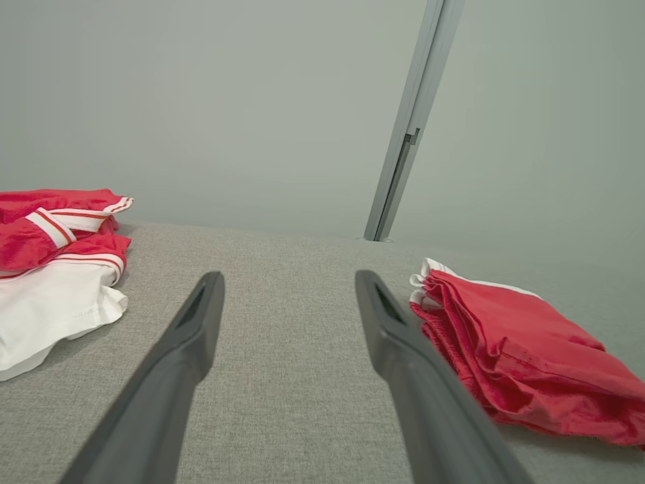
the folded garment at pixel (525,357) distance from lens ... 21.7 cm
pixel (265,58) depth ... 61.4 cm
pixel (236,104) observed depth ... 64.2 cm
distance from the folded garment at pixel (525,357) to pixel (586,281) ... 38.2 cm
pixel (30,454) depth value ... 15.7 cm
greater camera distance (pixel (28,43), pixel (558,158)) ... Pixel (558,158)
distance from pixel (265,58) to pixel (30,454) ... 64.7 cm
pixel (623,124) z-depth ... 78.1 cm
